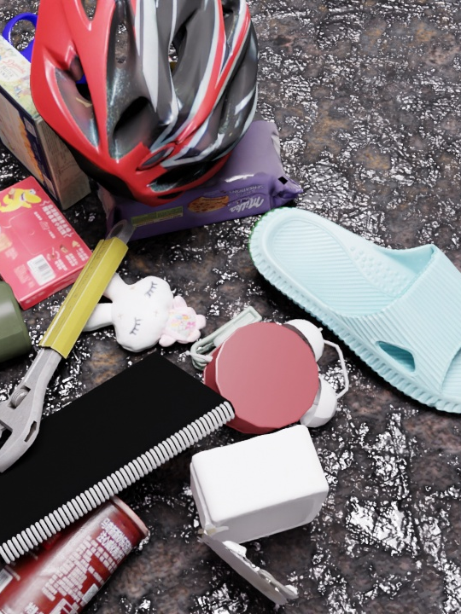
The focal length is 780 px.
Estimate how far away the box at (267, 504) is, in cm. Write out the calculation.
Edges: (282, 428), (281, 605)
True size ~ 13.5 cm
Apparent size = sqrt((282 - 281)**2 + (605 - 428)**2) = 177 px
Distance = focal length * true size / apparent size = 780 * 13.5 / 177 = 59.5 cm
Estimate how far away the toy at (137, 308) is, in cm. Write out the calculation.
Edges: (103, 295), (198, 339)
True size ~ 9.9 cm
Apparent size = sqrt((198 - 103)**2 + (339 - 295)**2) = 105 px
Distance = focal length * true size / apparent size = 780 * 9.9 / 105 = 73.5 cm
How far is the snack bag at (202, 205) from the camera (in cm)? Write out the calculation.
Edges: (107, 227), (280, 154)
True size ~ 19.5 cm
Apparent size = sqrt((280 - 107)**2 + (227 - 154)**2) = 188 px
Distance = focal length * true size / apparent size = 780 * 19.5 / 188 = 80.9 cm
